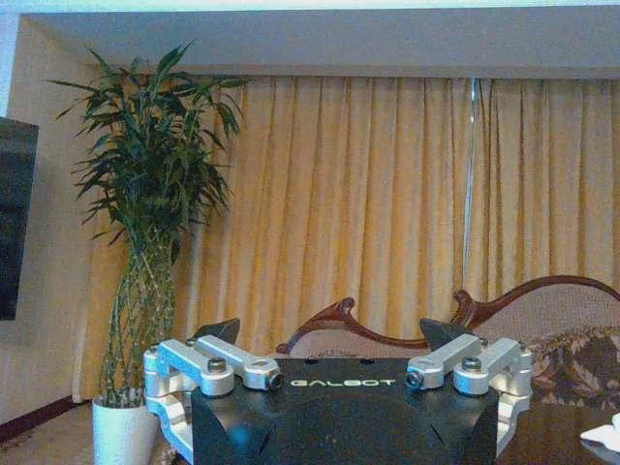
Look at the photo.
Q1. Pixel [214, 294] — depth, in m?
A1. 2.527 m

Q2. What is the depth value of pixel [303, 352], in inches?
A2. 72.2 in

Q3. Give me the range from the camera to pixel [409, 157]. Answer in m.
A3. 2.485 m

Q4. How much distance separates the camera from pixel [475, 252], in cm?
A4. 236.2 cm

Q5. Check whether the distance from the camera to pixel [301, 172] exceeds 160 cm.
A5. yes

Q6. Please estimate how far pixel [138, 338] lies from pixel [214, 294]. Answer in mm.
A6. 619 mm

